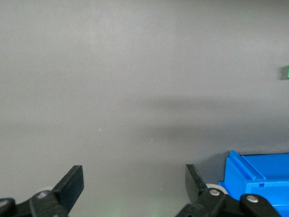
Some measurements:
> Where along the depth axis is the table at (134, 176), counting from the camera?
57.6 cm.
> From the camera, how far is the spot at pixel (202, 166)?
56.5 cm.
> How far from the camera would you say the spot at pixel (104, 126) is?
52.5 cm.
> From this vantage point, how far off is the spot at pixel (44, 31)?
44.8 cm.
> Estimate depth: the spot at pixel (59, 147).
54.6 cm.
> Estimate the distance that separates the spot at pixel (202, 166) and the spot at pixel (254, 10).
45.9 cm.
